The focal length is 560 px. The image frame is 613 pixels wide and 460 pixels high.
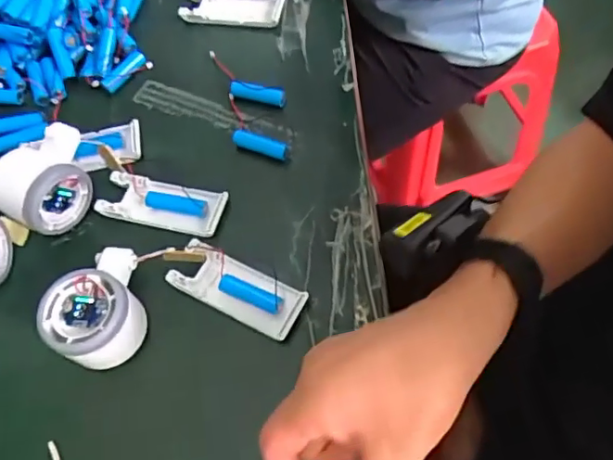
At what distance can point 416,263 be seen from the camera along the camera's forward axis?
0.345 m

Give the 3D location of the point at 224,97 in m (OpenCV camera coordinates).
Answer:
(-0.076, -0.124, 0.524)

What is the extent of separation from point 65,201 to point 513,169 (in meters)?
0.971

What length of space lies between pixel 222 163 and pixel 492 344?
11.13 inches

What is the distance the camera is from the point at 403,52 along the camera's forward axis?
2.480ft

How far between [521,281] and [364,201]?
0.531 ft

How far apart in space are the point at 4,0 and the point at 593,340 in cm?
60.2

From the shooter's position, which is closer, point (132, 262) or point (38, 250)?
point (132, 262)

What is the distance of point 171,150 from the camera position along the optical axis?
50.0 centimetres

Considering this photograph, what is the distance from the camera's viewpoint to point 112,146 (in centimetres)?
49.7

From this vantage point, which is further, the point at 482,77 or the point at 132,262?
the point at 482,77

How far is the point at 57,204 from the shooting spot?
0.452m

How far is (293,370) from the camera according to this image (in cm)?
40.6

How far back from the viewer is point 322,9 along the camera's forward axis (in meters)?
0.559

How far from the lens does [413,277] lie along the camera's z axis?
0.348 metres

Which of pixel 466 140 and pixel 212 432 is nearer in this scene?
pixel 212 432

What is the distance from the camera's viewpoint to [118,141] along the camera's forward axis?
50.1cm

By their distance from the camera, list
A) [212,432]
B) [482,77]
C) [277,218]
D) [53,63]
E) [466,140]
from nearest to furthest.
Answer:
[212,432]
[277,218]
[53,63]
[482,77]
[466,140]

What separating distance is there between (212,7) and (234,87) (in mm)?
123

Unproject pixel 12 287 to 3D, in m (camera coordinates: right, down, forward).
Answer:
(-0.229, 0.045, 0.447)

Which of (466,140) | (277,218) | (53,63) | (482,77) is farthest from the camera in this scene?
(466,140)

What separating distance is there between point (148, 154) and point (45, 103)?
12.8 centimetres

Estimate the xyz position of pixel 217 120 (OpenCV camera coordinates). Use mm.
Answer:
(-82, -101, 514)
